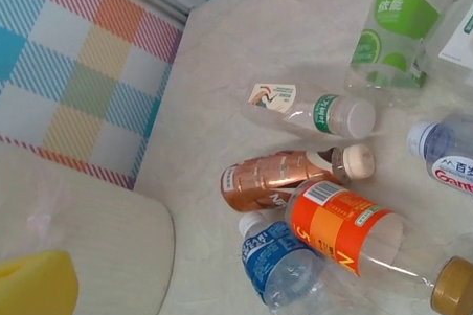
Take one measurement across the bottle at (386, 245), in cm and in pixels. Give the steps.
Physical span ~ 5.3 cm
Edge pixels: (370, 279), (401, 217)
Span in pixels = sqrt((401 - 370)**2 + (279 - 217)**2) = 69 px
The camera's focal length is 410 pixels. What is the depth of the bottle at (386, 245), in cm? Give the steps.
Distance from the camera = focal length * physical span / span in pixels = 410 * 5.3 / 69 = 31.5 cm
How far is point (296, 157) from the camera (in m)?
0.41
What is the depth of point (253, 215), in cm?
43.2
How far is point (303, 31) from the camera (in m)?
0.56
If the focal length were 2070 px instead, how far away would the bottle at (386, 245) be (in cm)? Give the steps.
Distance from the camera = focal length * physical span / span in pixels = 2070 * 5.3 / 69 = 159.0 cm
